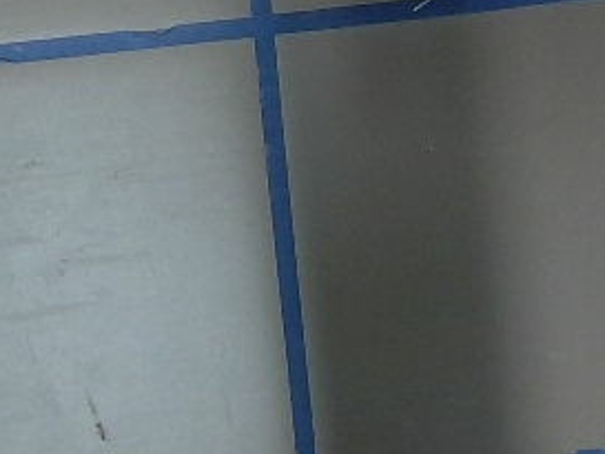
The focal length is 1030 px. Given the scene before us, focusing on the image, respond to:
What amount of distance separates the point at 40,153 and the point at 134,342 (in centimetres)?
10.5

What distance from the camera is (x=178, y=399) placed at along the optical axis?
52.3cm

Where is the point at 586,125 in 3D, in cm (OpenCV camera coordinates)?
(13.8, -5.0, 50.9)

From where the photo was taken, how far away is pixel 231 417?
527 millimetres

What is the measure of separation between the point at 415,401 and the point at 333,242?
0.307ft

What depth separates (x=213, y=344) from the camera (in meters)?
0.518

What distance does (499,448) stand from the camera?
540 mm

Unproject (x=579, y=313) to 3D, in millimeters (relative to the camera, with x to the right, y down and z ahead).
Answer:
(138, 43, 529)

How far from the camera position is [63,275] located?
50.5 centimetres

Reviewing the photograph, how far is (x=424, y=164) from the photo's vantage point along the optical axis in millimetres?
507

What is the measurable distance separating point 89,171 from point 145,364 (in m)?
0.102

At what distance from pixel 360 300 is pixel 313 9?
14.6 centimetres

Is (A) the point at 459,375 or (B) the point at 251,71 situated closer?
(B) the point at 251,71

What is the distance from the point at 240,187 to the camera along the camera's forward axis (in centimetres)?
50.3

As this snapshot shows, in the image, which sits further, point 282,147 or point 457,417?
point 457,417

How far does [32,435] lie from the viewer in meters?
0.521

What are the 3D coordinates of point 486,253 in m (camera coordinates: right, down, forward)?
(0.091, 0.013, 0.519)

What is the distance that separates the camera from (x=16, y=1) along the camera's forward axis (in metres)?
0.476

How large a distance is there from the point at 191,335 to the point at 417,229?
125 millimetres
